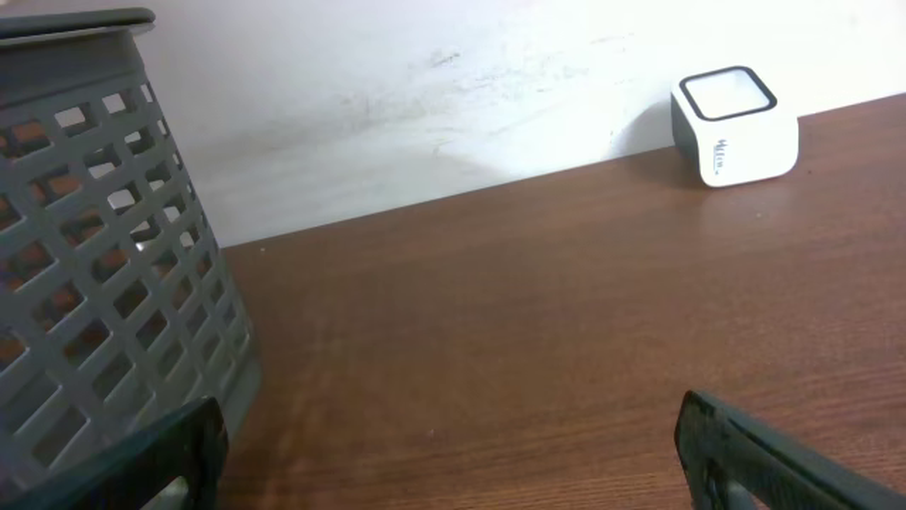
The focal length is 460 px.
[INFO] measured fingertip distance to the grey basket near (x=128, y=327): 231mm
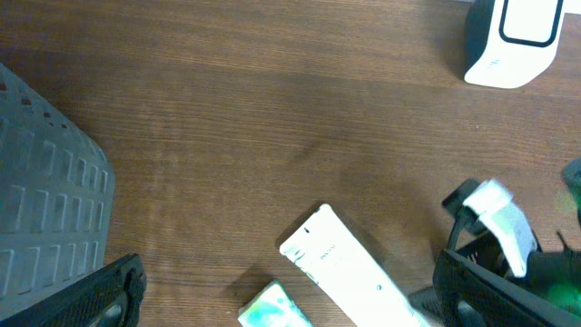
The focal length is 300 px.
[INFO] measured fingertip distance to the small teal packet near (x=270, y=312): 235mm
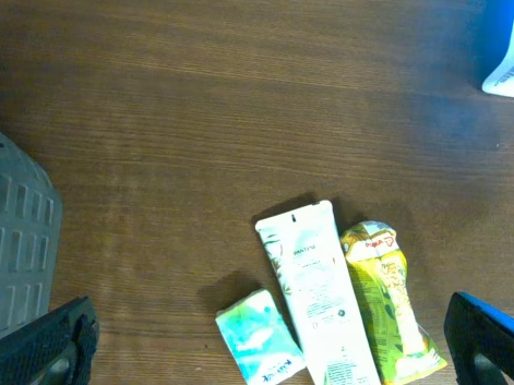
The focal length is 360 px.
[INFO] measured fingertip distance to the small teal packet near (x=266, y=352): 234mm
